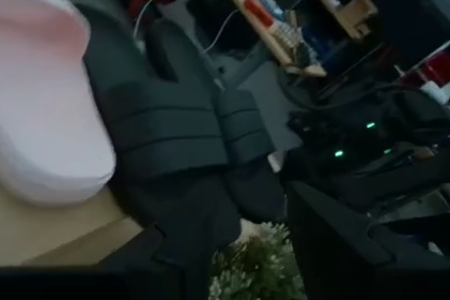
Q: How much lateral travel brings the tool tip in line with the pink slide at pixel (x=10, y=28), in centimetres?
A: left: 16 centimetres
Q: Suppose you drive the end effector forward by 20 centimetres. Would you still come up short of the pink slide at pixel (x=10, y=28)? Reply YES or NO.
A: NO
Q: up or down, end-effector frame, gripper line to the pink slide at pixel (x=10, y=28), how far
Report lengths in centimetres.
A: up: 5 centimetres
